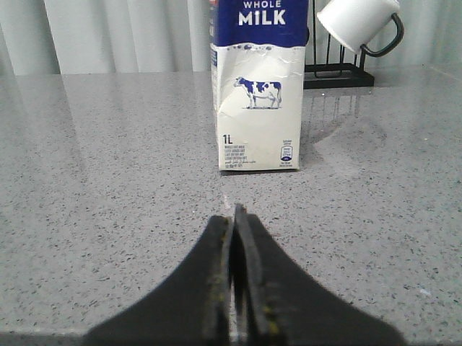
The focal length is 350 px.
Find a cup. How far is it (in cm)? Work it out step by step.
Location: (354, 21)
Opposite edges: (325, 28), (403, 28)
Size in pixels = 403 - 325 = 78 px
Real size: about 10.7 cm
Distance = focal length * real size / size in pixels = 350 * 10.7 / 78 = 48.0 cm
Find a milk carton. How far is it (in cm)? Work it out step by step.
Location: (258, 35)
Opposite edges: (212, 85), (302, 85)
Size in pixels = 302 - 212 = 90 px
Real size: about 7.3 cm
Distance = focal length * real size / size in pixels = 350 * 7.3 / 90 = 28.4 cm
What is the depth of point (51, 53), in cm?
74.9
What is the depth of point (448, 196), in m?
0.28
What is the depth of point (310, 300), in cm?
6.5
